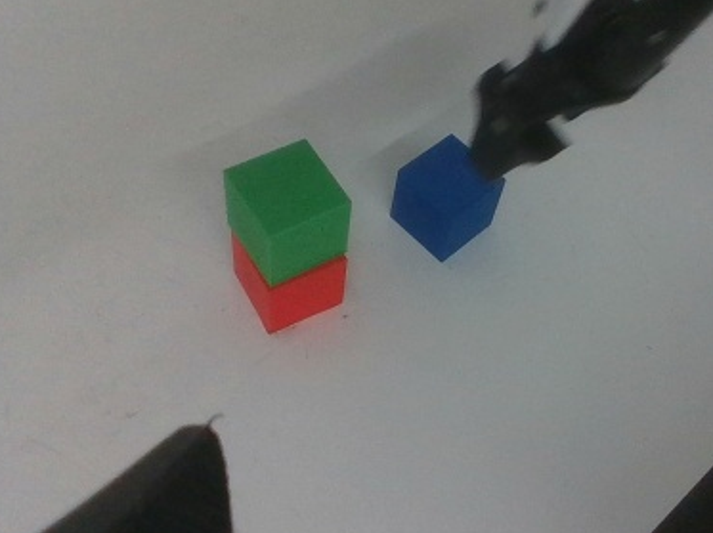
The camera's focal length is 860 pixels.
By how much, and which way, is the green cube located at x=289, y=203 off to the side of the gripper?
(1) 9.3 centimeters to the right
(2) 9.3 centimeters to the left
2

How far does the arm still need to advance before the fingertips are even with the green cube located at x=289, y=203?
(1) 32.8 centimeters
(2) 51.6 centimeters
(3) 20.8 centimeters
1

